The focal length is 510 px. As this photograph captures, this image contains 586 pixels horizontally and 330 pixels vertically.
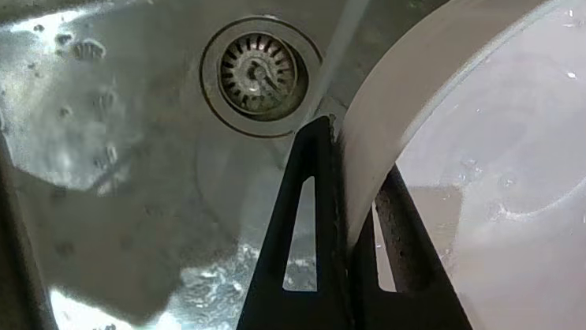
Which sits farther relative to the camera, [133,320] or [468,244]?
[133,320]

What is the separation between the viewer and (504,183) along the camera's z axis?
163 mm

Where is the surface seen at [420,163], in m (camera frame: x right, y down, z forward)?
(0.039, 0.000, 0.158)

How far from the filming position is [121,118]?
45.7 cm

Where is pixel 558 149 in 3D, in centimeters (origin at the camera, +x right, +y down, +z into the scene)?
(8.1, -0.5, 15.7)

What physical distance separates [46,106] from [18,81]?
3.3 centimetres

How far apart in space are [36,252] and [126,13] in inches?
9.01

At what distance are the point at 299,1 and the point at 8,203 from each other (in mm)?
321

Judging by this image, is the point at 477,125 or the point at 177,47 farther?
the point at 177,47

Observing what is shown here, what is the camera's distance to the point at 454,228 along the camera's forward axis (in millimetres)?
167

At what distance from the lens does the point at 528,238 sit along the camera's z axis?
16.6 cm

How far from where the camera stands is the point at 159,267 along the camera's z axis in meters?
0.433

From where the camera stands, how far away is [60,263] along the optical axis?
0.420 metres

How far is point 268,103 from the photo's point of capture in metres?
0.482

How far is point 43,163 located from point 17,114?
0.162 feet

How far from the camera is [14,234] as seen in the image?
0.414 metres

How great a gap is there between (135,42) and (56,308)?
243 millimetres

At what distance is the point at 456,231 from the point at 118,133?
35.8 cm

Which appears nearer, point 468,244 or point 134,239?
point 468,244

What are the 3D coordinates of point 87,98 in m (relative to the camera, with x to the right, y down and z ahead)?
(-0.185, -0.060, 0.454)

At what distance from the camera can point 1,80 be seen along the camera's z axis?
443 mm
